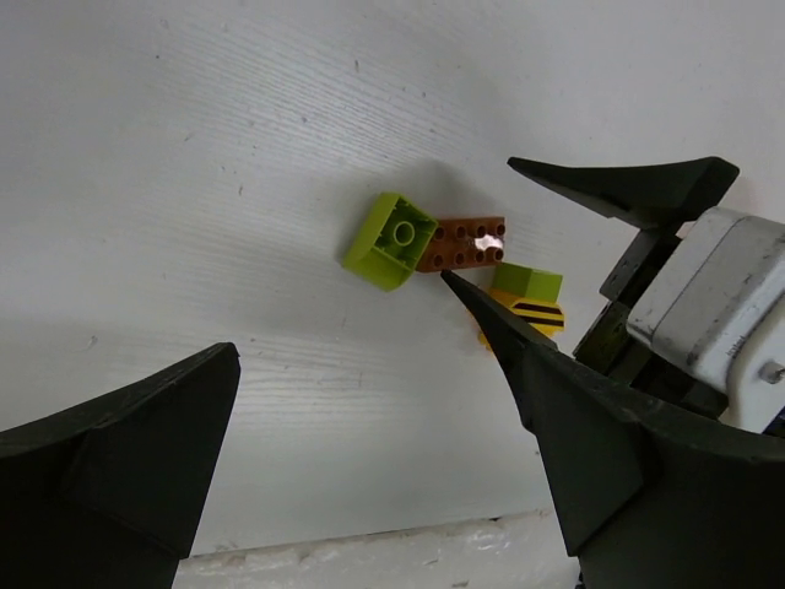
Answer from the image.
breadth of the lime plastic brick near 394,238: 3.6 cm.
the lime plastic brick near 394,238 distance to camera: 25.7 cm.
